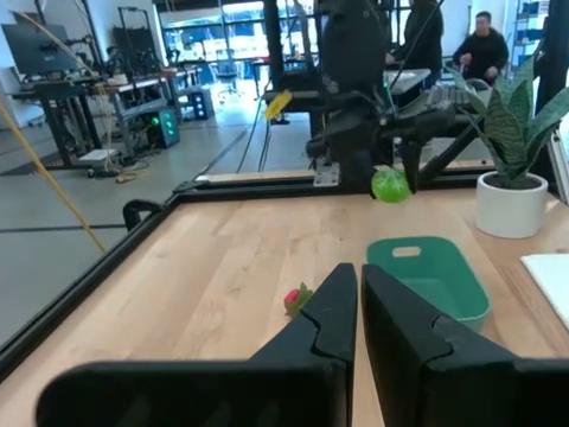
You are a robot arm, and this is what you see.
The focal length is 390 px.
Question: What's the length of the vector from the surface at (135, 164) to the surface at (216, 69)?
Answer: Roughly 156.9 centimetres

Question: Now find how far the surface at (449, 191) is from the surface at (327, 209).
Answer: Roughly 24.0 centimetres

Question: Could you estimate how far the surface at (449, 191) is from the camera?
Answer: Roughly 71.2 centimetres

